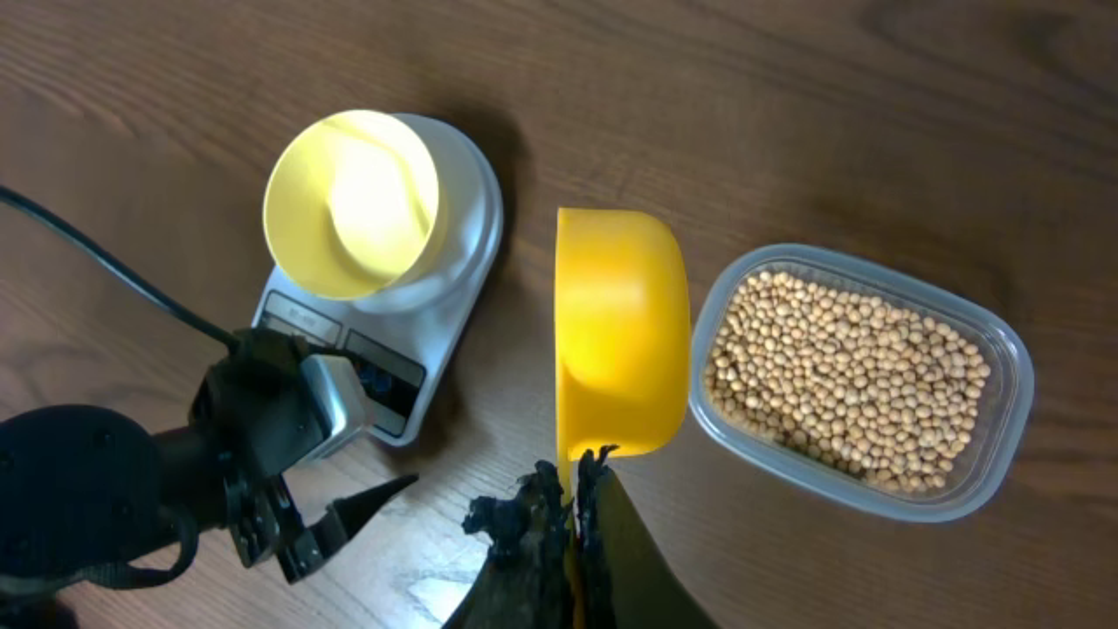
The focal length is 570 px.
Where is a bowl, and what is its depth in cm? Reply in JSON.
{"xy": [825, 268], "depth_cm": 30.7}
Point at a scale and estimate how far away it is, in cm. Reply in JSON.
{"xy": [397, 325], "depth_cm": 39.6}
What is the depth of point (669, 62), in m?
0.403
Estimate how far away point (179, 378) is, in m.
0.453
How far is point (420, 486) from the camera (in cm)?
40.4
